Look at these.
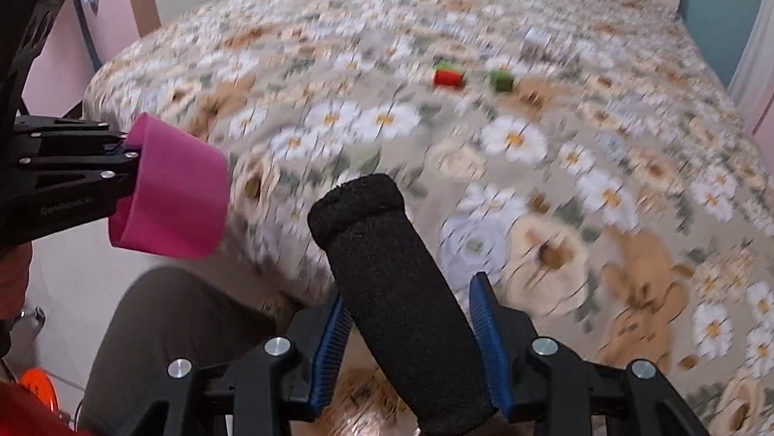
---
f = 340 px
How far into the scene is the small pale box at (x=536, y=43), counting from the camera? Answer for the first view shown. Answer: About 57.7cm
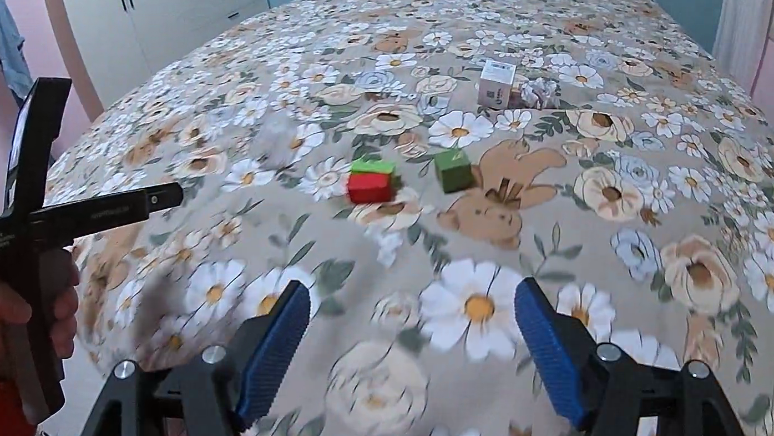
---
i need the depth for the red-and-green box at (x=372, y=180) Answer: About 31.5cm
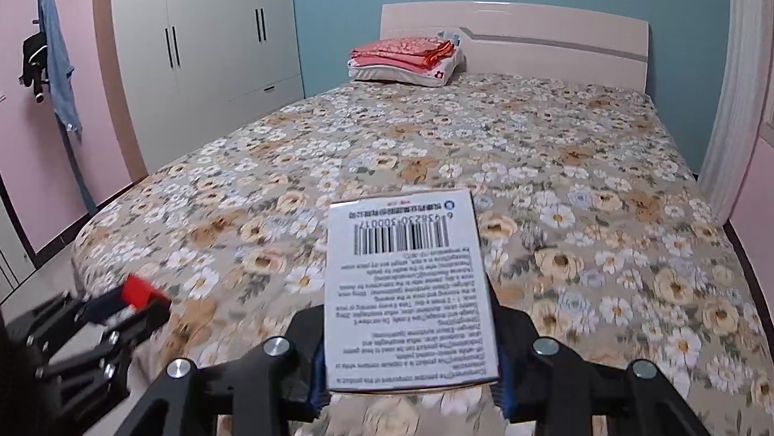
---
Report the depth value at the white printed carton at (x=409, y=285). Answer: About 8.7cm
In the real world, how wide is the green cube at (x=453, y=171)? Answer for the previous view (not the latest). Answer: About 3.4cm
